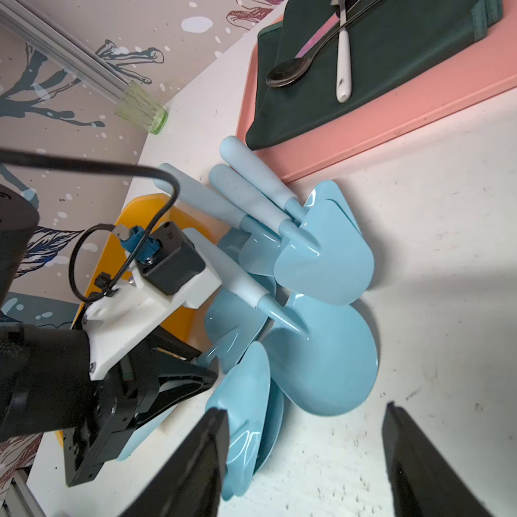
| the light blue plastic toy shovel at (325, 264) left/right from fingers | 1.6 centimeters to the right |
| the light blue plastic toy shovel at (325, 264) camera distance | 21.8 centimeters |
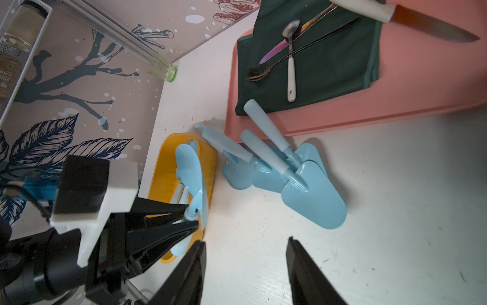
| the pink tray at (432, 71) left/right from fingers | 22.6 centimeters to the right |
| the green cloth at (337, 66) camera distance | 27.2 centimeters |
